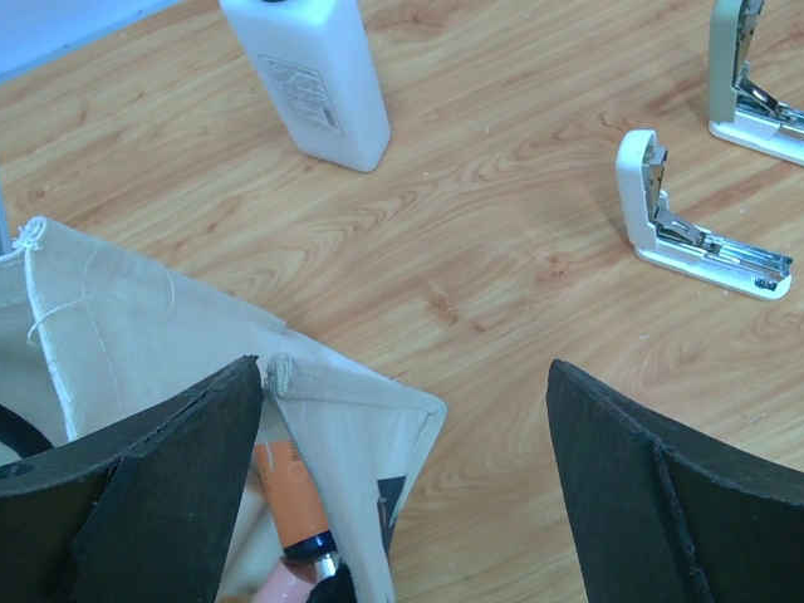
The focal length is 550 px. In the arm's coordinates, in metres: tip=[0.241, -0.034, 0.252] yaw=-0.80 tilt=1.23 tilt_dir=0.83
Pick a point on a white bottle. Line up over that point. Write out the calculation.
White bottle: at (303, 40)
Going straight down, the gripper lands at: (460, 448)
Error right in the picture ≈ -0.079 m
Error up in the picture ≈ 0.223 m
Picture right, in the arm's axes = (cos(yaw), sin(yaw)) = (cos(-0.80), sin(-0.80)) = (0.697, -0.717)
Picture up, in the arm's axes = (-sin(yaw), cos(yaw)) = (0.717, 0.697)
Move = error right * picture right + error up * picture up = -0.079 * (0.697, -0.717) + 0.223 * (0.717, 0.697) = (0.105, 0.212) m
New position = tip + move = (0.241, -0.034) + (0.105, 0.212) = (0.346, 0.178) m
Length of the move = sqrt(0.105^2 + 0.212^2) = 0.237 m
Lined up to begin with (within 0.02 m)? 0.237 >= 0.02, so no
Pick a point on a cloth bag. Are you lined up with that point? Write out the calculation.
Cloth bag: at (67, 327)
Going straight down, the gripper lands at: (460, 448)
Error right in the picture ≈ -0.110 m
Error up in the picture ≈ 0.016 m
Picture right, in the arm's axes = (cos(yaw), sin(yaw)) = (cos(-0.80), sin(-0.80)) = (0.697, -0.717)
Picture up, in the arm's axes = (-sin(yaw), cos(yaw)) = (0.717, 0.697)
Move = error right * picture right + error up * picture up = -0.110 * (0.697, -0.717) + 0.016 * (0.717, 0.697) = (-0.065, 0.090) m
New position = tip + move = (0.241, -0.034) + (-0.065, 0.090) = (0.176, 0.056) m
Length of the move = sqrt((-0.065)^2 + 0.090^2) = 0.111 m
Lined up (within 0.02 m)? 0.111 >= 0.02, so no
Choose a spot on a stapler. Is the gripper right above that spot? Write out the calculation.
Stapler: at (759, 122)
Going straight down, the gripper lands at: (460, 448)
Error right in the picture ≈ 0.229 m
Error up in the picture ≈ 0.232 m
Picture right, in the arm's axes = (cos(yaw), sin(yaw)) = (cos(-0.80), sin(-0.80)) = (0.697, -0.717)
Picture up, in the arm's axes = (-sin(yaw), cos(yaw)) = (0.717, 0.697)
Move = error right * picture right + error up * picture up = 0.229 * (0.697, -0.717) + 0.232 * (0.717, 0.697) = (0.326, -0.002) m
New position = tip + move = (0.241, -0.034) + (0.326, -0.002) = (0.567, -0.036) m
Length of the move = sqrt(0.326^2 + (-0.002)^2) = 0.326 m
Lined up (within 0.02 m)? 0.326 >= 0.02, so no
